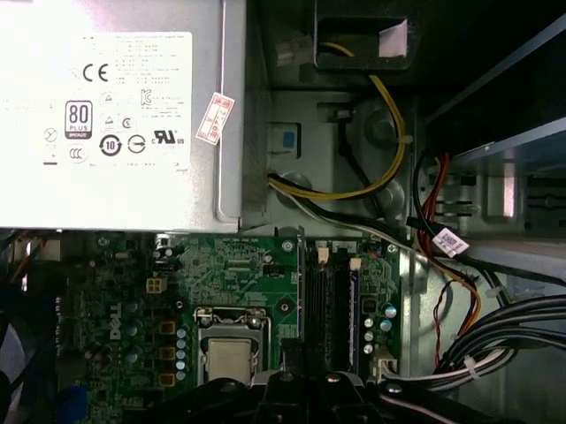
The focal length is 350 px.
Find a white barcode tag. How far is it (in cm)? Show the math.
Position in the image: (447, 240)
Edges: (439, 232), (460, 252)
Size in the image = sqrt((460 - 439)^2 + (252 - 232)^2) = 29 px
True size: about 1.4 cm
Depth = focal length * true size / size in the image = 350 * 1.4 / 29 = 16.9 cm
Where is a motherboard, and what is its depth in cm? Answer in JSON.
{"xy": [165, 314], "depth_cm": 24.9}
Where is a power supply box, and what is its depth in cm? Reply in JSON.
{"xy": [122, 101], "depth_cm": 10.8}
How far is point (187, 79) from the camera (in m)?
0.11
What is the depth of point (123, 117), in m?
0.11
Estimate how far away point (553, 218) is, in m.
0.25
